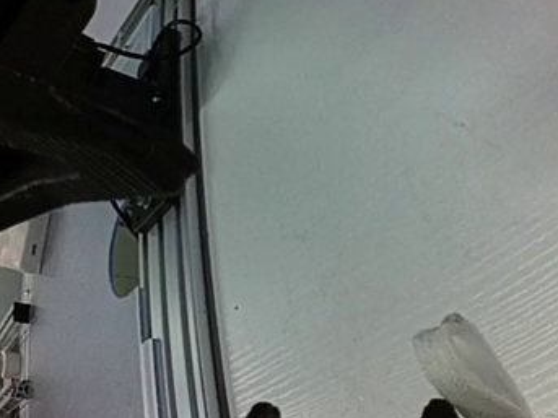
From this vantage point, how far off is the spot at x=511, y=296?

0.201 m.

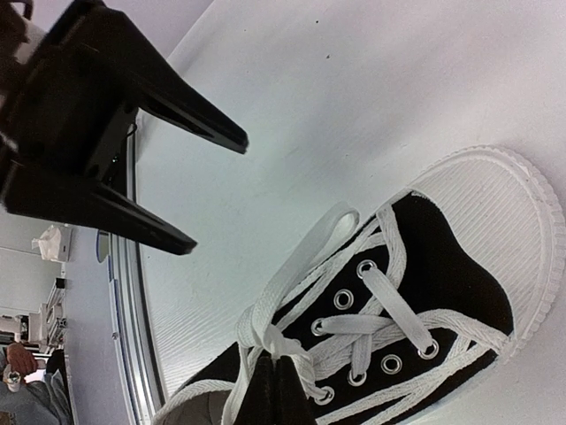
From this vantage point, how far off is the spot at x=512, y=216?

0.092 m.

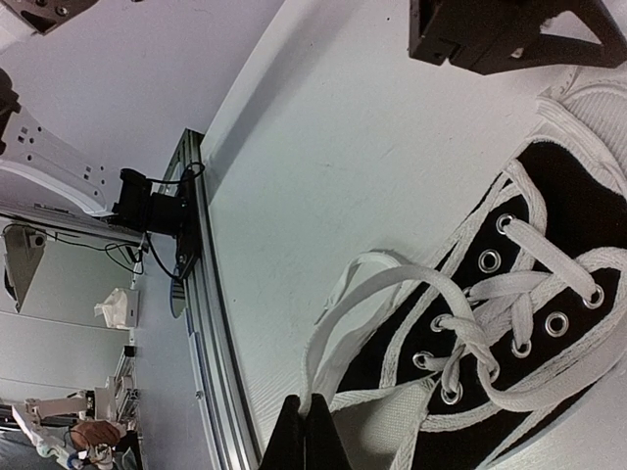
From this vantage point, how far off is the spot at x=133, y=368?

0.744 m.

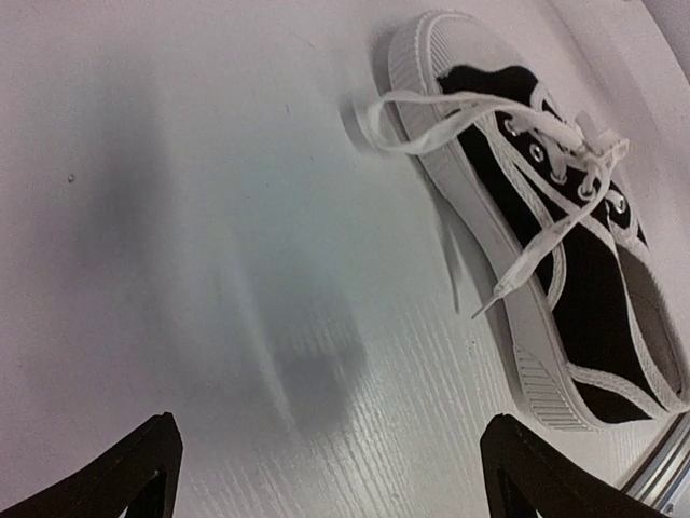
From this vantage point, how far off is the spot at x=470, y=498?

0.163 m.

